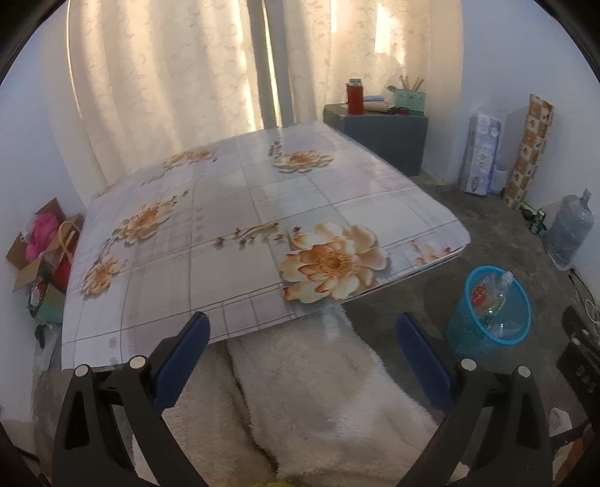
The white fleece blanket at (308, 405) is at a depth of 0.155 m.
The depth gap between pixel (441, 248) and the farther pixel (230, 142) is 0.312 m.
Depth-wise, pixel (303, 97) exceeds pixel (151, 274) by 0.707 m.
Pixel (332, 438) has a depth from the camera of 0.137 m.
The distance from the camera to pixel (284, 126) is 0.576 m.
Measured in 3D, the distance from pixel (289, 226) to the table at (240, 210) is 0.085 m.
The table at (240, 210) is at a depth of 0.320 m.
